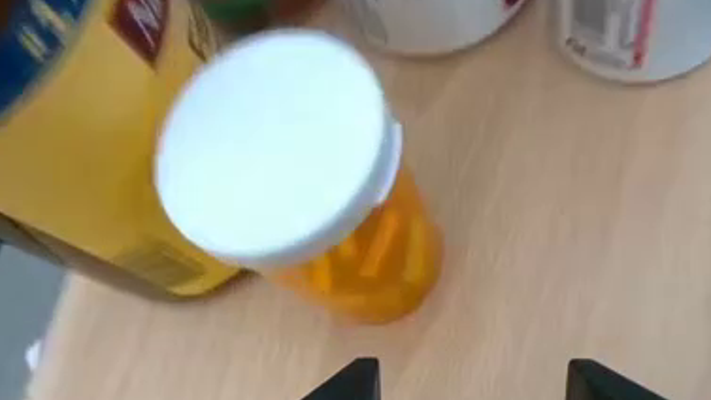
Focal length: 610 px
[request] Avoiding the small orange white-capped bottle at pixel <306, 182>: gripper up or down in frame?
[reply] down
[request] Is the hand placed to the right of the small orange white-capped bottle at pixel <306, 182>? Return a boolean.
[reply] True
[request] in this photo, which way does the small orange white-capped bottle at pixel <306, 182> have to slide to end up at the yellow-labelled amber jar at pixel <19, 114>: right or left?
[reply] left
